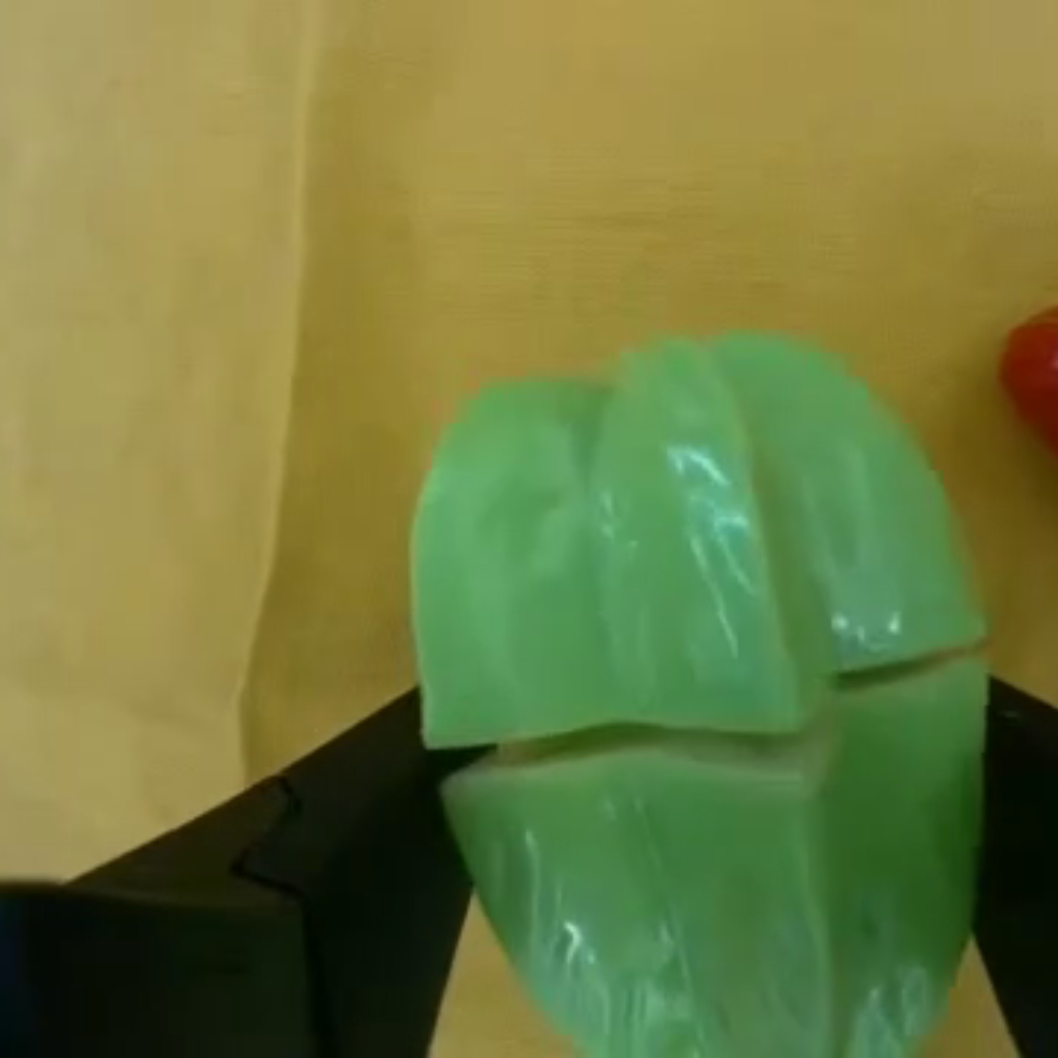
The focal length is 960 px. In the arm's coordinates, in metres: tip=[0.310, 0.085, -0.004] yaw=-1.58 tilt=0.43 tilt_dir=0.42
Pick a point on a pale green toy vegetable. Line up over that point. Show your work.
Pale green toy vegetable: at (692, 677)
Where the gripper would land: (717, 704)
Gap right in the picture: about 0.002 m
Gap up in the picture: about 0.007 m
Picture right, in the arm's axes = (cos(yaw), sin(yaw)) = (cos(-1.58), sin(-1.58)) = (-0.009, -1.000)
Picture up, in the arm's axes = (-sin(yaw), cos(yaw)) = (1.000, -0.009)
Move = gap right * picture right + gap up * picture up = 0.002 * (-0.009, -1.000) + 0.007 * (1.000, -0.009) = (0.007, -0.002) m
Target = tip + move = (0.310, 0.085) + (0.007, -0.002) = (0.317, 0.083) m
Distance to move = sqrt(0.007^2 + (-0.002)^2) = 0.007 m
Lined up before the move (within 0.02 m)? 0.007 < 0.02, so yes
